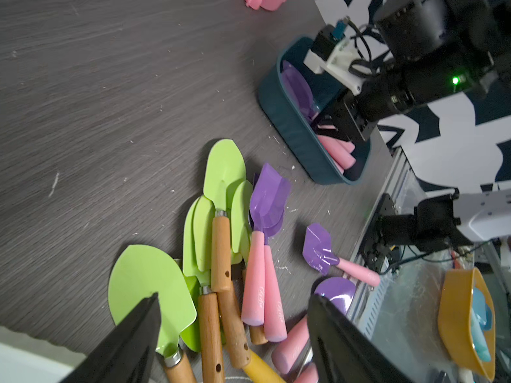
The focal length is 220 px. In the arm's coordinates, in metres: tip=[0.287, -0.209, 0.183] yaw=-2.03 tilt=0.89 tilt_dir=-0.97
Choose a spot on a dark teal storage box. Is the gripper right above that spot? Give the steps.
Dark teal storage box: pixel (281, 111)
Going straight down, the gripper lands at: (155, 278)
Offset right in the image ≈ 0.169 m
Offset up in the image ≈ 0.223 m
Image right, in the arm's axes = (cos(yaw), sin(yaw)) = (cos(-2.03), sin(-2.03)) = (-0.443, -0.896)
Image up, in the arm's axes = (-sin(yaw), cos(yaw)) = (0.896, -0.443)
Move = offset right × image right + offset up × image up = 0.169 × (-0.443, -0.896) + 0.223 × (0.896, -0.443) = (0.125, -0.250) m
New position = tip + move = (0.287, -0.209) + (0.125, -0.250) = (0.412, -0.459) m
Length of the move = √(0.125² + (-0.250)²) = 0.280 m
Lined up (within 0.02 m)? 0.280 ≥ 0.02, so no
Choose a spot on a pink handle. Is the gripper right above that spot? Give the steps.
Pink handle: pixel (253, 308)
Going straight down, the gripper lands at: (155, 278)
Offset right in the image ≈ 0.099 m
Offset up in the image ≈ -0.031 m
Image right, in the arm's axes = (cos(yaw), sin(yaw)) = (cos(-2.03), sin(-2.03)) = (-0.443, -0.896)
Image up, in the arm's axes = (-sin(yaw), cos(yaw)) = (0.896, -0.443)
Move = offset right × image right + offset up × image up = 0.099 × (-0.443, -0.896) + (-0.031) × (0.896, -0.443) = (-0.072, -0.075) m
New position = tip + move = (0.287, -0.209) + (-0.072, -0.075) = (0.215, -0.284) m
Length of the move = √((-0.072)² + (-0.075)²) = 0.104 m
Lined up (within 0.02 m)? 0.104 ≥ 0.02, so no
